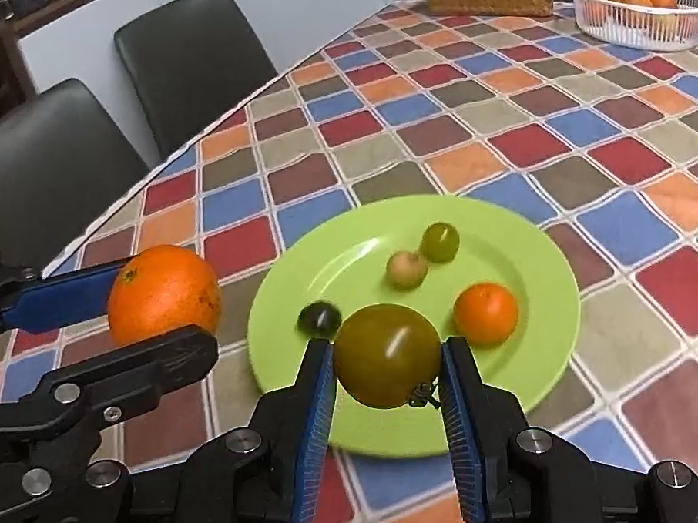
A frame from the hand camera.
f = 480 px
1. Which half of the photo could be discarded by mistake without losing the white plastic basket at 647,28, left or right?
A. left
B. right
A
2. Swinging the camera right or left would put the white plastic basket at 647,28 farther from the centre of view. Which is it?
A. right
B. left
B
